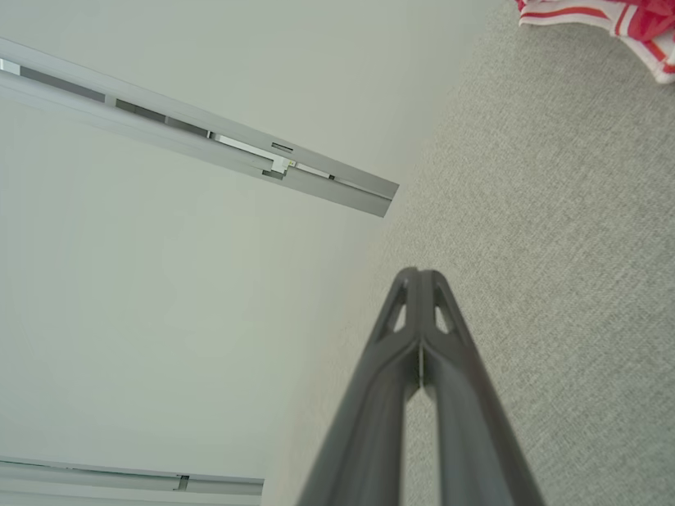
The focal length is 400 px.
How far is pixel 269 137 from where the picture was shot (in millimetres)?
683

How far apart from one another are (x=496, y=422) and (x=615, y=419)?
0.109m

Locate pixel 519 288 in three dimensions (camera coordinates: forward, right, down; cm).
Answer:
(19.1, 9.0, 1.8)

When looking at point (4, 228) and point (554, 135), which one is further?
point (4, 228)

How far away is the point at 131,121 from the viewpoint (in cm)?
63.3

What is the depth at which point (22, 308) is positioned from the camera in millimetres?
792

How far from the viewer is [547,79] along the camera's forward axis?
21.3 centimetres

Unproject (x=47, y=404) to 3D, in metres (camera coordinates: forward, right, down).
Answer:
(0.931, -0.599, 0.316)

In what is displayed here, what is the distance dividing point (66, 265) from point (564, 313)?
808 mm

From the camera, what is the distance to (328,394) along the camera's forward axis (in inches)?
17.27

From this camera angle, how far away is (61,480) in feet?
3.366

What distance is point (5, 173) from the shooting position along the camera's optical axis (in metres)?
0.661

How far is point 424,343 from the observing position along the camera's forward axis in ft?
0.253

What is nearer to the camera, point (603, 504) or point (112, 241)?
point (603, 504)

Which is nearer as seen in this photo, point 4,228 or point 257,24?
point 257,24

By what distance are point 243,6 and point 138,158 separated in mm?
272

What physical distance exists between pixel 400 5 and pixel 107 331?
30.60 inches

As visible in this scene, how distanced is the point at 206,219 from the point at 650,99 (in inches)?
26.30

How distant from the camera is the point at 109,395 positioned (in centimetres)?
91.3

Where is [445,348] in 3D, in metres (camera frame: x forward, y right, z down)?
(0.075, 0.020, 0.018)

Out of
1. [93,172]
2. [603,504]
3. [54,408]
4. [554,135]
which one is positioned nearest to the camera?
[603,504]

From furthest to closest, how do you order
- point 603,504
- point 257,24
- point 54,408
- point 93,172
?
point 54,408
point 93,172
point 257,24
point 603,504

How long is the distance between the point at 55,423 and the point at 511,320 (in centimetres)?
108.9
